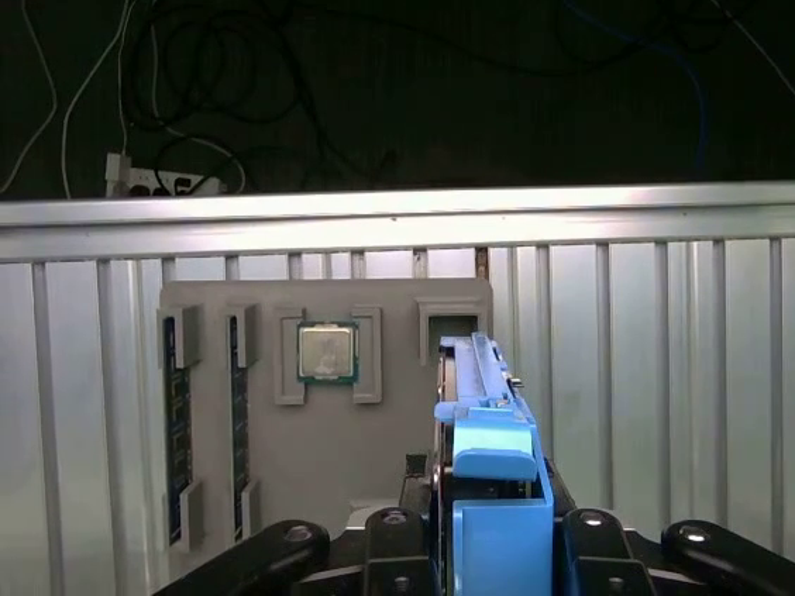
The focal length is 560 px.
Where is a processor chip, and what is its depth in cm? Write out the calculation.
Position in the image: (327, 352)
Opposite edges: (298, 350), (357, 350)
Span in pixels = 357 - 298 = 59 px
Real span: about 3.6 cm
Distance = focal length * real span / span in pixels = 560 * 3.6 / 59 = 34.2 cm
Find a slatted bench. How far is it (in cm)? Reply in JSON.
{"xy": [733, 386], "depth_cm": 37.8}
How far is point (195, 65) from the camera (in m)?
1.166
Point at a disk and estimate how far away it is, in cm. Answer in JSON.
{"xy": [487, 419], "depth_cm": 13.6}
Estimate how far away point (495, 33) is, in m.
1.192
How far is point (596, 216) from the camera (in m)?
0.368
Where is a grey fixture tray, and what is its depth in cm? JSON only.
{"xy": [213, 321], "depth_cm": 34.3}
